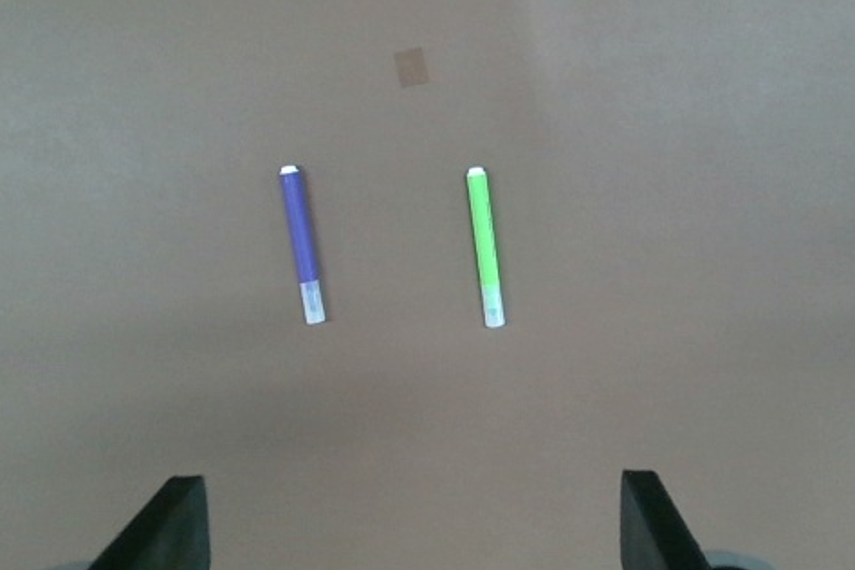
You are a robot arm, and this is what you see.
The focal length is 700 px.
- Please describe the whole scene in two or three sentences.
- Two markers, one purple-blue and one bright green, lie apart on a plain brownish-grey surface, each with white ends. A small brown patch is on the surface above them. The dark fingers of a gripper show at the bottom left and bottom right edges.
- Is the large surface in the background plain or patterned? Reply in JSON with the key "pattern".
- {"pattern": "plain"}
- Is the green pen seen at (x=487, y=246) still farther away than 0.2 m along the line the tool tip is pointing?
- Yes.
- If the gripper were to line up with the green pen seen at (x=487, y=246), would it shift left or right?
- Right.
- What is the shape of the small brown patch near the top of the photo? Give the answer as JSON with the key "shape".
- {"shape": "roughly square"}
